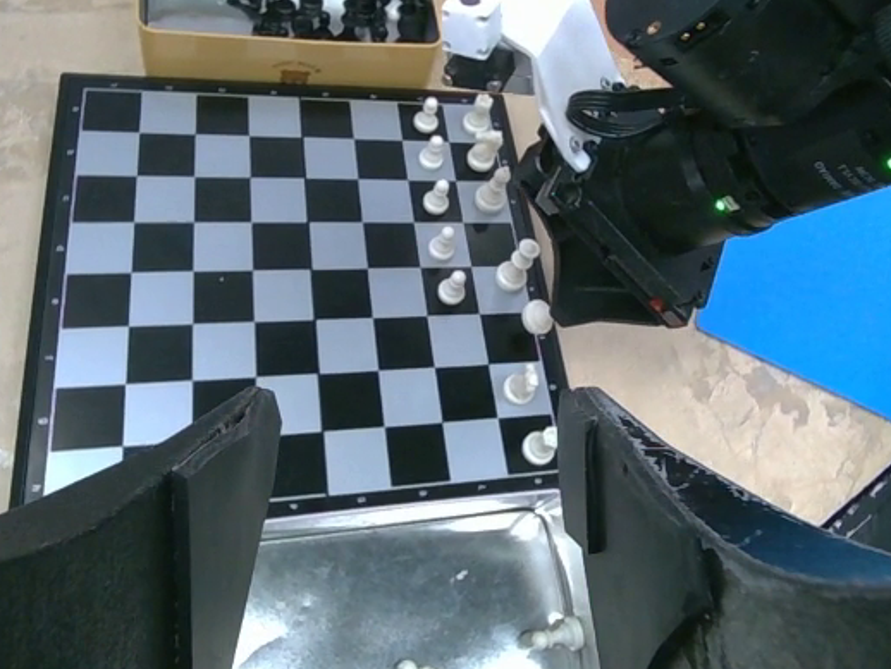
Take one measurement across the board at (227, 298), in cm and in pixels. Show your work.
Actual size ≈ 26.1 cm
Edge pixels: (37, 289), (520, 312)
Size in the image = √((520 − 37)² + (312 − 289)²) = 484 px
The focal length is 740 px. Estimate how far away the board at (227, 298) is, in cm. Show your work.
Distance = focal length × actual size / size in the image = 740 × 26.1 / 484 = 39.9 cm
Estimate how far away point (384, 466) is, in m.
0.380
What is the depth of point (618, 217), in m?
0.294
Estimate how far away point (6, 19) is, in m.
0.470
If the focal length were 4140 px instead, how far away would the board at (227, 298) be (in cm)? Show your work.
Distance = focal length × actual size / size in the image = 4140 × 26.1 / 484 = 223.3 cm
